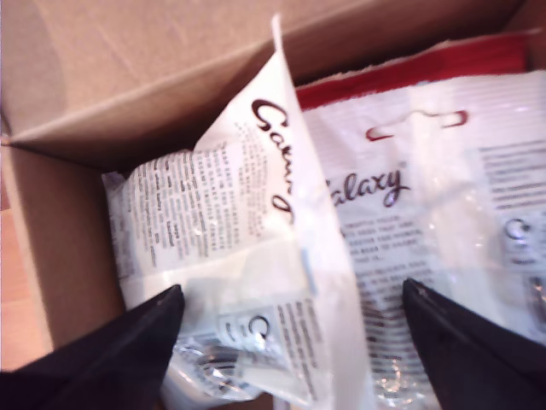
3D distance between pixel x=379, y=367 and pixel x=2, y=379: 4in
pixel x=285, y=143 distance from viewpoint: 5in
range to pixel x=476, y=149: 5in
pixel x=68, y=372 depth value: 3in
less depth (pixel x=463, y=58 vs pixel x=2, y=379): Pixel x=2, y=379
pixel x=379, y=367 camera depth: 5in
